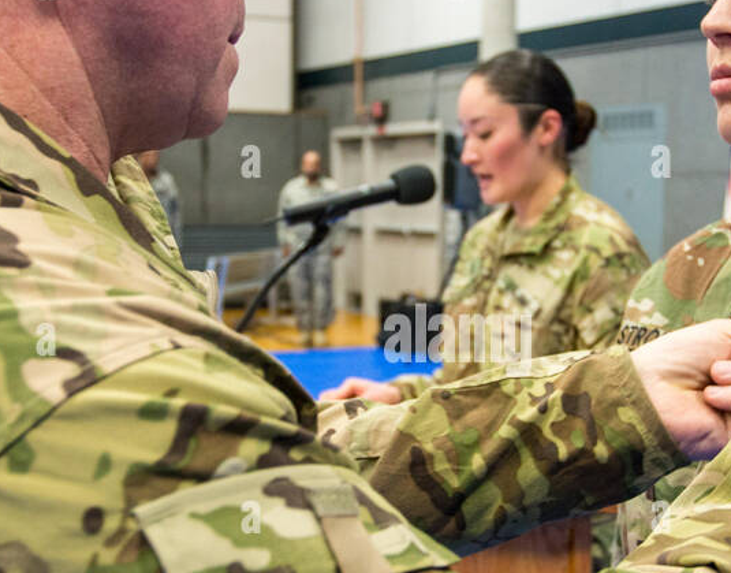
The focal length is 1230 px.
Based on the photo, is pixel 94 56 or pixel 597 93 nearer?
pixel 94 56

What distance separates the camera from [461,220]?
10.9 metres

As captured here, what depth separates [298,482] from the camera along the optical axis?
0.67 meters

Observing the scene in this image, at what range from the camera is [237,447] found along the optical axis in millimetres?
661

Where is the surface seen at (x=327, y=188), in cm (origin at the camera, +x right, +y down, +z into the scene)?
(-38, -101, 1303)

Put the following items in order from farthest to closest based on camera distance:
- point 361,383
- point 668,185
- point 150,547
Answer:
point 668,185
point 361,383
point 150,547

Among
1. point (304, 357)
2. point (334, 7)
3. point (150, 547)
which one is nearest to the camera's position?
point (150, 547)

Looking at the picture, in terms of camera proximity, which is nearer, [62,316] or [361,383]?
[62,316]

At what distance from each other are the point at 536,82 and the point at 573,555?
1.62 m

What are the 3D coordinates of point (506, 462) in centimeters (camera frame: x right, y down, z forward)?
(15, 19, 127)

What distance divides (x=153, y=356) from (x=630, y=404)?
70 centimetres

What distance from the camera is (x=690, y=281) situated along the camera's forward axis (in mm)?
1681

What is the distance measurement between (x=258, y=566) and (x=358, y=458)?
2.46ft

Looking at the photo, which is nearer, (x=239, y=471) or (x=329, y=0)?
(x=239, y=471)

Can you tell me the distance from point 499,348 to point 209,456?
9.19 ft

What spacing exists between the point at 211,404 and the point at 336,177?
44.8 feet

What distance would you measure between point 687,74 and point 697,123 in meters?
0.37

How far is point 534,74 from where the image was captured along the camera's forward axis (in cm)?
356

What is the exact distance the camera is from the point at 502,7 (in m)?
10.8

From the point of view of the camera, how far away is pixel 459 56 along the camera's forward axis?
11.9 m

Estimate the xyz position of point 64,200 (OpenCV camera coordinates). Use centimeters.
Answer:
(-19, -5, 80)

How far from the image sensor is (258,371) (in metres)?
0.75

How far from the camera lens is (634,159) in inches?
359
